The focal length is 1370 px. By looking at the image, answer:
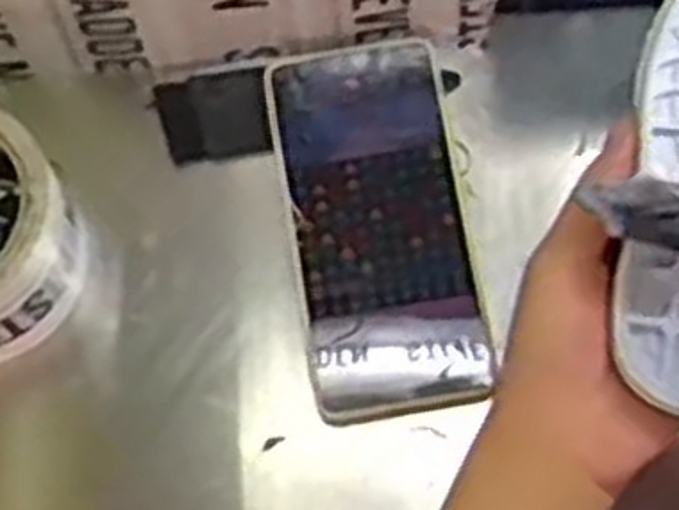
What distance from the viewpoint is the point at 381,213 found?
0.604 m

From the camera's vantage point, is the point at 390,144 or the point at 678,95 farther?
the point at 390,144

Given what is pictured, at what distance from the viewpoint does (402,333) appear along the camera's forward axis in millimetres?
591

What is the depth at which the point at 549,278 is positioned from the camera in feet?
1.579

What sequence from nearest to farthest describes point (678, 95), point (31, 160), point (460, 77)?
point (678, 95)
point (31, 160)
point (460, 77)

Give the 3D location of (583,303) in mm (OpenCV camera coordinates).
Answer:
(86, 17, 481)

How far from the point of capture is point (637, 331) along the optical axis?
1.571 ft

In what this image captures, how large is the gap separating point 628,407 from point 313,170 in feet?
0.645

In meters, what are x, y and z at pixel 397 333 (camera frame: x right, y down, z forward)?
(0.025, 0.034, 0.589)

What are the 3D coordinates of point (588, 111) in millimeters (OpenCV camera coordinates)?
(123, -70, 668)

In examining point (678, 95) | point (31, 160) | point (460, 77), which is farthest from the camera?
point (460, 77)

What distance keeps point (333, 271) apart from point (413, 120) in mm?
78

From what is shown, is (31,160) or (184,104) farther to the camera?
(184,104)

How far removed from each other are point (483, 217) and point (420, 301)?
0.626ft

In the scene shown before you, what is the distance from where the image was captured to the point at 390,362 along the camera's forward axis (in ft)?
1.927

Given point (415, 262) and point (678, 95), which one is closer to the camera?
point (678, 95)

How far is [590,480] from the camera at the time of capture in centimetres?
48.1

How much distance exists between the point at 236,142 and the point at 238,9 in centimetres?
6.0

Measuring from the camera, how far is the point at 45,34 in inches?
24.53

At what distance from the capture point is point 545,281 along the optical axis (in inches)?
18.97

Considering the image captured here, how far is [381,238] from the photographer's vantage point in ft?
1.973

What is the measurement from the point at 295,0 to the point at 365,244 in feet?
0.374

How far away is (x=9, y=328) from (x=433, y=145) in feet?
0.656
